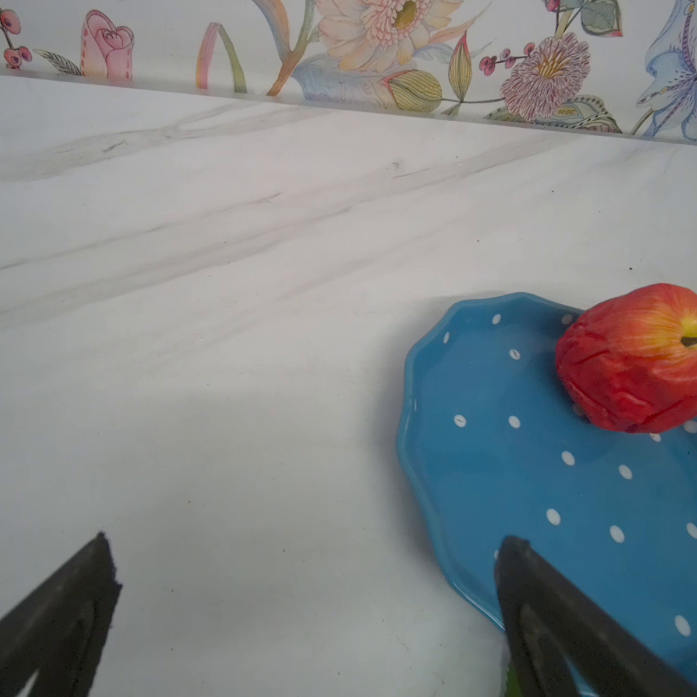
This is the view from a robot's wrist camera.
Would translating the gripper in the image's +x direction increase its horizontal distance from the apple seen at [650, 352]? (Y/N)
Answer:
N
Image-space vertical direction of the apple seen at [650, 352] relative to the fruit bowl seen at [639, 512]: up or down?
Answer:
up
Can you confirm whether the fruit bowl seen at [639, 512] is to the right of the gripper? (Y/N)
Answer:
Y
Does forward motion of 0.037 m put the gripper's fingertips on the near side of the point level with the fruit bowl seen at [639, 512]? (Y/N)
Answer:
Y
